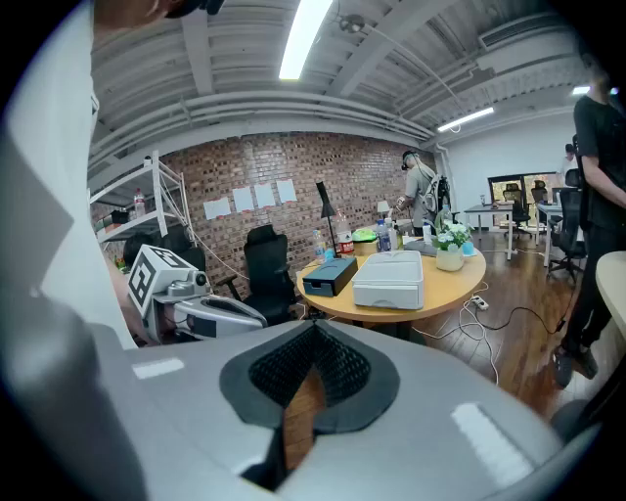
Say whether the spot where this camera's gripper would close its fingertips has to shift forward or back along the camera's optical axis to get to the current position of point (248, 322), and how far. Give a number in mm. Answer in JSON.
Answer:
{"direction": "forward", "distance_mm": 37}

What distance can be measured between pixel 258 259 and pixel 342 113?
237.2 centimetres

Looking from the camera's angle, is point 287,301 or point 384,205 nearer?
point 287,301

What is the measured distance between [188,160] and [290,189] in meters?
1.414

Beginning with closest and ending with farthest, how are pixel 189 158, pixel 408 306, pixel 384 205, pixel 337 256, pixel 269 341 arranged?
pixel 269 341, pixel 408 306, pixel 337 256, pixel 189 158, pixel 384 205

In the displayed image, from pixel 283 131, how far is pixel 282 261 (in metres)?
1.828

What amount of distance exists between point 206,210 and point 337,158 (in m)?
2.039

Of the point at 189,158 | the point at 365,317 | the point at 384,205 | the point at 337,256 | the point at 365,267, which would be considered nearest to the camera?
the point at 365,317

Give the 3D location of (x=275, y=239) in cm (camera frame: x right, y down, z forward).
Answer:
(-41.7, -10.3, 152.3)

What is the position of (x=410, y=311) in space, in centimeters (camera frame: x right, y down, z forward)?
(25.4, 16.7, 33.7)

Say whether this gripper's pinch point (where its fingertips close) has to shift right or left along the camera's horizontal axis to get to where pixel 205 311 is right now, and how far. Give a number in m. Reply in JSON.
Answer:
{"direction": "left", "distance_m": 0.112}

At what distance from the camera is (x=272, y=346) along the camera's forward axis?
2.75 inches

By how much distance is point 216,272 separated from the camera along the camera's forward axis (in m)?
1.640

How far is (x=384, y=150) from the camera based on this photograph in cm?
247.2

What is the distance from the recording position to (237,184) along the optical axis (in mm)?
1644

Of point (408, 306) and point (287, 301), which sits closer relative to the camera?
point (408, 306)

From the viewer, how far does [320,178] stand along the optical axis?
6.739 feet

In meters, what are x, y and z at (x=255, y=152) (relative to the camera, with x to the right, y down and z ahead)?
(-0.785, -1.288, 1.680)

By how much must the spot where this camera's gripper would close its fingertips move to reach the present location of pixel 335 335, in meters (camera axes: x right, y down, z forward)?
(0.020, 0.002, -0.021)

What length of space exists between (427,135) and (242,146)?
388.4cm

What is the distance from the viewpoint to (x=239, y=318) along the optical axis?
0.467 feet

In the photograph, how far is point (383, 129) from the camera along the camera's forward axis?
2.342 metres

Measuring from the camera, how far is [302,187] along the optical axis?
1967 mm

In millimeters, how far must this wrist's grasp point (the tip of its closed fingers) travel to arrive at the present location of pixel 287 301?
1154

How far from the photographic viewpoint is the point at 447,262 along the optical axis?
1.441ft

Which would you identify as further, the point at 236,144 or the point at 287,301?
the point at 236,144

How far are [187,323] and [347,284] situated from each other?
0.550 m
